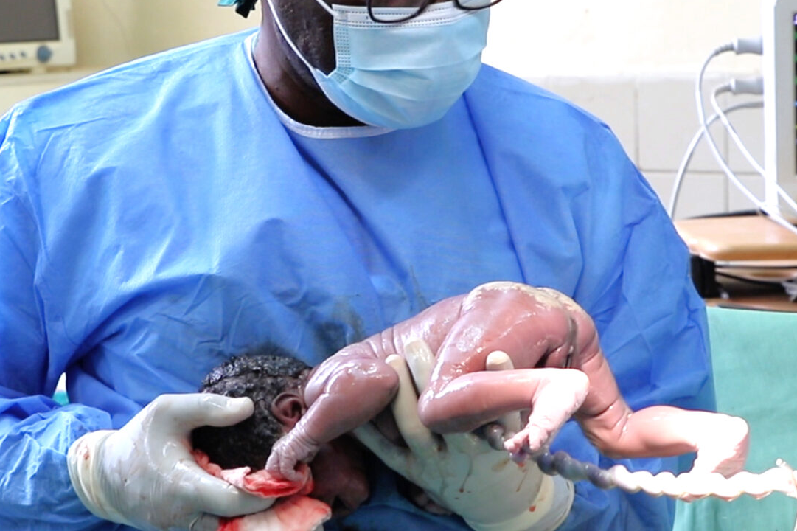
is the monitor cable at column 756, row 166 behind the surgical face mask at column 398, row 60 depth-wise Yes
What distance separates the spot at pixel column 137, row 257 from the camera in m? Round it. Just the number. 1.6
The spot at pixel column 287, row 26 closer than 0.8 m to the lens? No
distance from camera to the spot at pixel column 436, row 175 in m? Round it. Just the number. 1.7
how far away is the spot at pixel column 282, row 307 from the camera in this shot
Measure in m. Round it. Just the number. 1.6
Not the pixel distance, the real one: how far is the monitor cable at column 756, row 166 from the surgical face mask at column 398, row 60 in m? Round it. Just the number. 0.7
